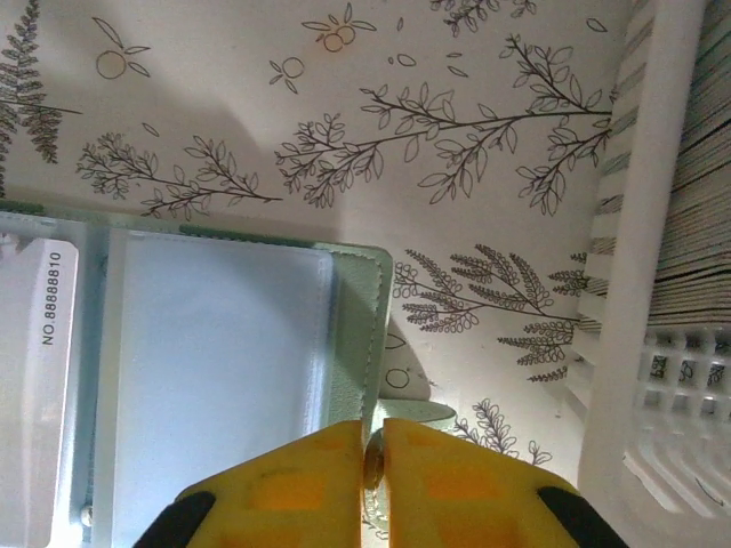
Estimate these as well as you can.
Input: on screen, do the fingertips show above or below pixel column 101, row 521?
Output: Above
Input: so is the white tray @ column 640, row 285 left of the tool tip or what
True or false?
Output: False
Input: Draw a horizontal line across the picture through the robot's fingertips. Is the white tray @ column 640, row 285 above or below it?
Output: Above
